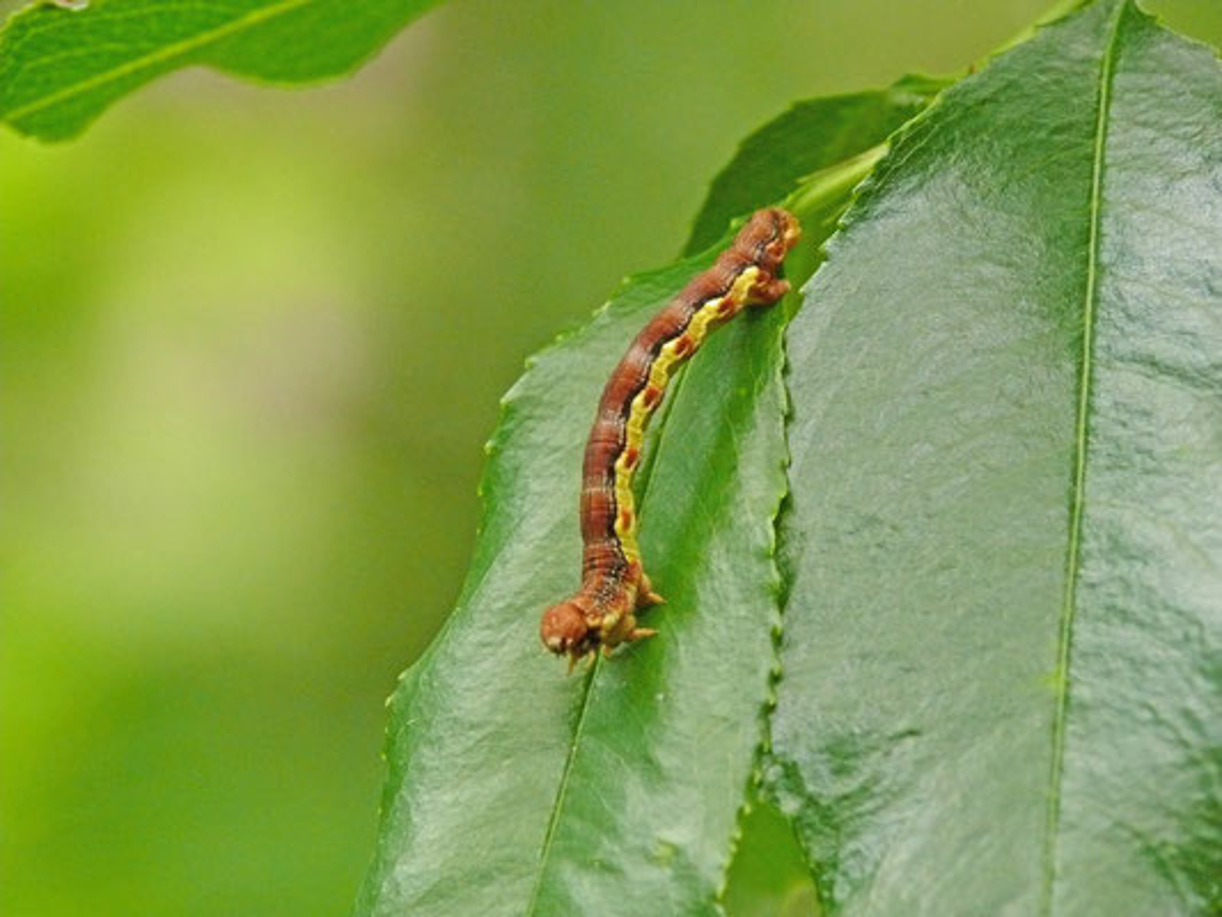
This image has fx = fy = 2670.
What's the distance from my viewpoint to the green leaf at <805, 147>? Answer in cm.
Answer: About 14.7 cm
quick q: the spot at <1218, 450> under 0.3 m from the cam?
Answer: Yes
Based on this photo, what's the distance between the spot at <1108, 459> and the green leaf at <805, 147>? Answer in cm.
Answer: About 3.9 cm
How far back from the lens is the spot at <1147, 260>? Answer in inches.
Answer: About 4.7 in
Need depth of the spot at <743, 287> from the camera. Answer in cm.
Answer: About 12.8 cm
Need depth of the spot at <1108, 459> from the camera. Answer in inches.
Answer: About 4.5 in
